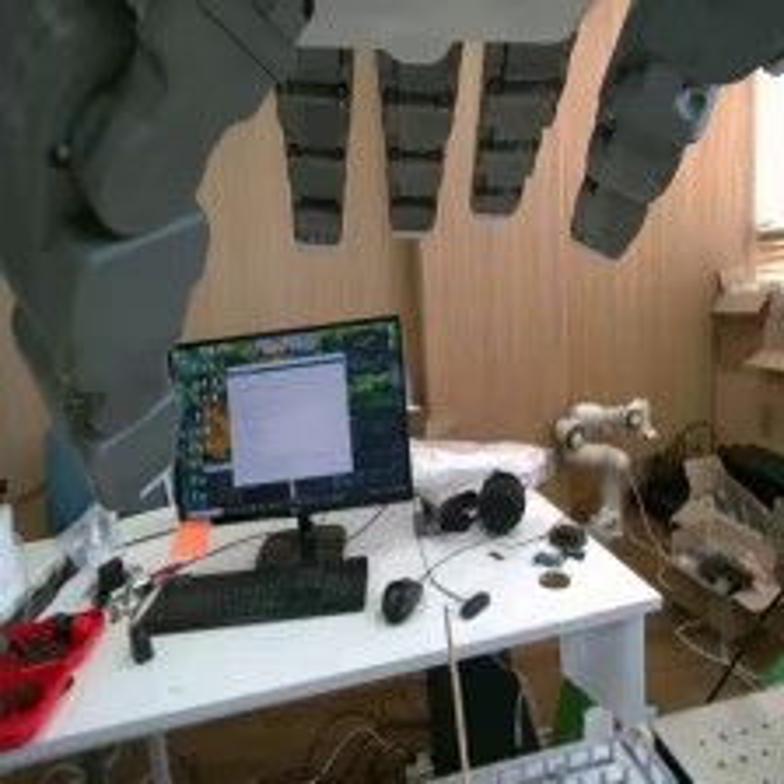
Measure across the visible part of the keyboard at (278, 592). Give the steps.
Actual size ≈ 42.8 cm
Opposite edges: (153, 606), (366, 583)
Size in the image = √((366 − 153)² + (606 − 583)²) = 214 px
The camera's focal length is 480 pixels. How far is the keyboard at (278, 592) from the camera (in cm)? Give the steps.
Distance = focal length × actual size ÷ size in the image = 480 × 42.8 ÷ 214 = 96.0 cm
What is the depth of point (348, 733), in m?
1.686
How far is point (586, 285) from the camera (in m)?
2.863
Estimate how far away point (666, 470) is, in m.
2.993
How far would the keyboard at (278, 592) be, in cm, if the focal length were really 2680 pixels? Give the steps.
Distance = focal length × actual size ÷ size in the image = 2680 × 42.8 ÷ 214 = 536.0 cm
